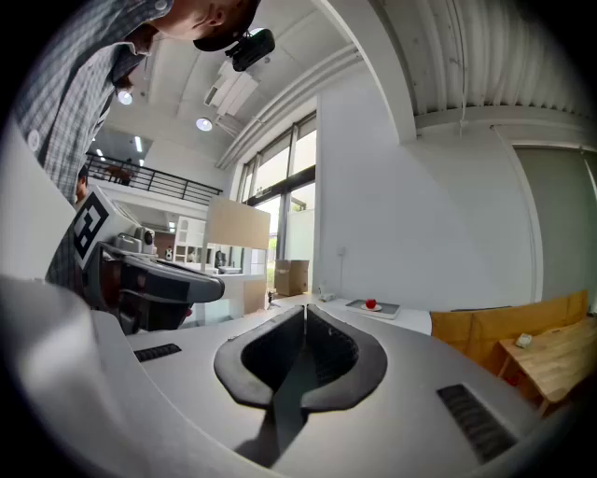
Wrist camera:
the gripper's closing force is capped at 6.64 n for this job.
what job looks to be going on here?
it's not certain, but someone seems to be working with a gripper, perhaps to pick something up.
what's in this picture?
a fisheye view from a gripper in a bright, high-ceilinged room, with a person in a checked shirt on the left and a red object on a small surface ahead.
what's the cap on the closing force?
6.64 n
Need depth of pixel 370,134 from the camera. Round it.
The depth is 144 cm.
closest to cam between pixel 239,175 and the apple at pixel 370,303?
The apple at pixel 370,303 is the nearer one.
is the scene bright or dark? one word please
bright
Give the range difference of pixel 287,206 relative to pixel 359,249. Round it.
It's 136 cm farther away.
